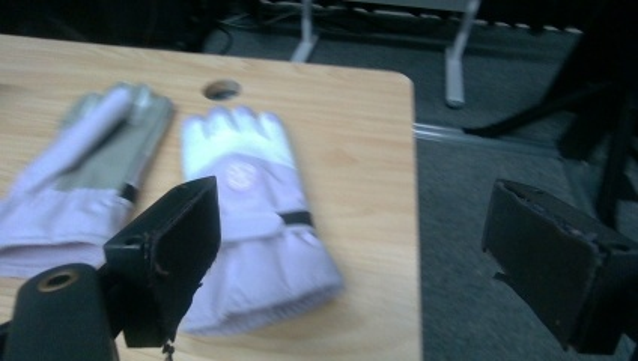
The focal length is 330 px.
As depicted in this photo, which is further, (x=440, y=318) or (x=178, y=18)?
(x=178, y=18)

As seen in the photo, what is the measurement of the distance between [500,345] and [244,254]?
2.672ft

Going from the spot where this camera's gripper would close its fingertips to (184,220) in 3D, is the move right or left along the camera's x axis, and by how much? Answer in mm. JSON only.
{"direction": "left", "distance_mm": 39}

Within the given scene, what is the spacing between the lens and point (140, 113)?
363 mm

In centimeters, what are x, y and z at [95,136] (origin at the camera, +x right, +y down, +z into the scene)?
(-21.6, -4.3, 31.4)

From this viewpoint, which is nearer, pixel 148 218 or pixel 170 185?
pixel 148 218

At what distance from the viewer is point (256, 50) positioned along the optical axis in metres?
1.68

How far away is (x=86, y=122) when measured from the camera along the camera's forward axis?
31.6 centimetres

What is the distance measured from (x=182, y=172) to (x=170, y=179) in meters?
0.01

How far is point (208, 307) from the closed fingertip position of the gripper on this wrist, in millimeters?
159

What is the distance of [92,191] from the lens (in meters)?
0.28

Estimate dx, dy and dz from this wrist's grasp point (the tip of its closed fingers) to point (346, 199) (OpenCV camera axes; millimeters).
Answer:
(19, 12, 206)

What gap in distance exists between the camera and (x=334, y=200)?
317 mm

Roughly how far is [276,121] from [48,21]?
140.0cm

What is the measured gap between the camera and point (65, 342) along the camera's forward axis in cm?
4.5

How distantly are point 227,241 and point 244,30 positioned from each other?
1838 mm

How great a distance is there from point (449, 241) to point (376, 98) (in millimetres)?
686

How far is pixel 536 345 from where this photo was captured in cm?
78.8

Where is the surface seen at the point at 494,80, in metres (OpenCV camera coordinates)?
(0.829, -0.470, 1.533)

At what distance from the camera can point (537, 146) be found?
1225 mm

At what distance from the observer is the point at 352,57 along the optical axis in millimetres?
1641

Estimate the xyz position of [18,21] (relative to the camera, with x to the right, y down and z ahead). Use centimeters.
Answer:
(-106.7, -56.4, 116.2)

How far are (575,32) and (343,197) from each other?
7.293 feet

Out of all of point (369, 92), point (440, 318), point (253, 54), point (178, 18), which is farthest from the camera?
point (253, 54)

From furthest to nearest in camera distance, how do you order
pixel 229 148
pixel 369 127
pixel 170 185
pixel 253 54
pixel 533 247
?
pixel 253 54
pixel 369 127
pixel 170 185
pixel 229 148
pixel 533 247

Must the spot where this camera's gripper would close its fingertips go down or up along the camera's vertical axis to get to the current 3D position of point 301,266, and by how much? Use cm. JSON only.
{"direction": "down", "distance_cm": 5.5}

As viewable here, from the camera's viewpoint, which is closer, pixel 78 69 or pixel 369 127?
pixel 369 127
